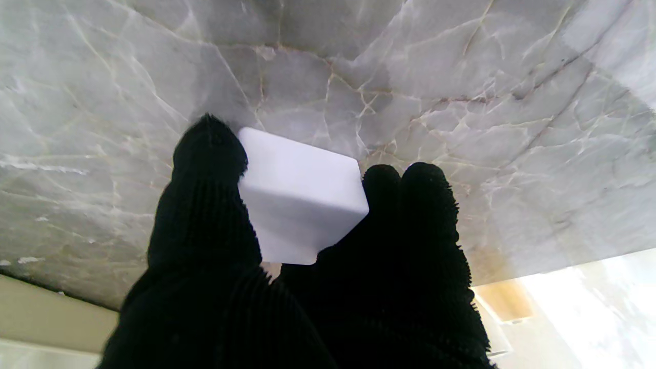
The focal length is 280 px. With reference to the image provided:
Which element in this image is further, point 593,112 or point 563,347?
point 563,347

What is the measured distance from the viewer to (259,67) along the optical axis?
0.094 meters

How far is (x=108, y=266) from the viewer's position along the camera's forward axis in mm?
187

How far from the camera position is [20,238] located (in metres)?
0.151

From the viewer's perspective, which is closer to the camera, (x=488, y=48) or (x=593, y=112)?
(x=488, y=48)

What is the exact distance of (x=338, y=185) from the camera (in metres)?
0.111

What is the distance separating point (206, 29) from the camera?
0.273 ft

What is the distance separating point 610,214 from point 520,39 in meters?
0.232

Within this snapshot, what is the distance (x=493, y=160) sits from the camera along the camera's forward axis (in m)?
0.152

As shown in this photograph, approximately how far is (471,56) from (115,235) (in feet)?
0.647

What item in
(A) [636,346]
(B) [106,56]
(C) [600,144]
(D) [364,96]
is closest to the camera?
(B) [106,56]

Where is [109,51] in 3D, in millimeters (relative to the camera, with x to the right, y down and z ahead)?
(-64, -41, 84)

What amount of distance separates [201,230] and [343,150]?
80 mm

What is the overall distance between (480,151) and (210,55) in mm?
132

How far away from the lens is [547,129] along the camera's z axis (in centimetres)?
13.8

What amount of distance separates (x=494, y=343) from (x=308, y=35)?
35.5 cm

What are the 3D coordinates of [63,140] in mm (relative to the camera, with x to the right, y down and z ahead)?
(-99, -18, 106)

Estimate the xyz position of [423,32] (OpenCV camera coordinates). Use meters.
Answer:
(0.034, -0.052, 0.092)

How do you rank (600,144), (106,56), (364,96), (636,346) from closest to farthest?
(106,56), (364,96), (600,144), (636,346)

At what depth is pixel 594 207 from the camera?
217mm

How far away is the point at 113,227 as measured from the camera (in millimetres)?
153

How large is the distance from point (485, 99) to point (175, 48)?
119mm

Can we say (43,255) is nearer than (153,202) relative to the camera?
No
